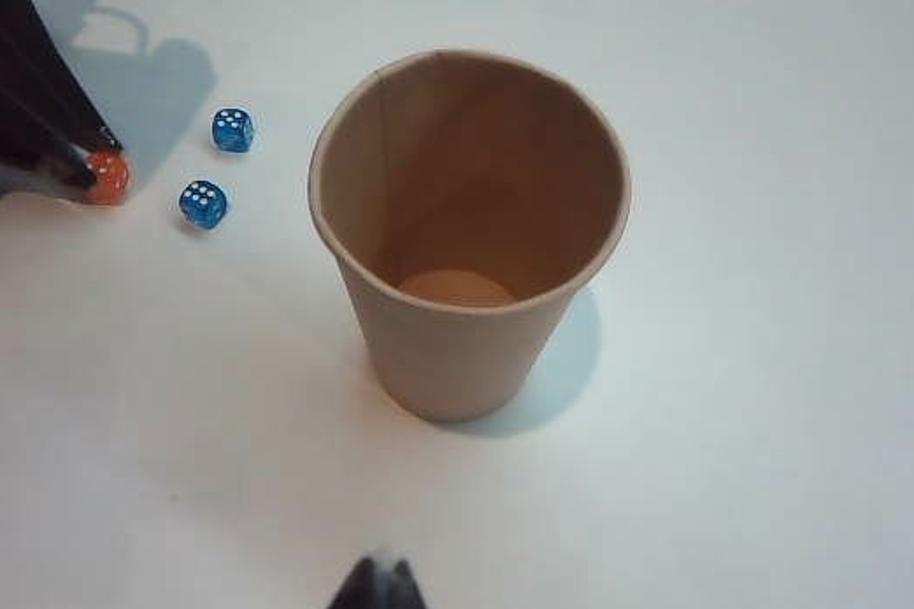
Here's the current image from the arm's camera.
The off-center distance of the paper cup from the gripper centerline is 9mm to the right.
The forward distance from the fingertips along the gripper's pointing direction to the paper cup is 153mm.
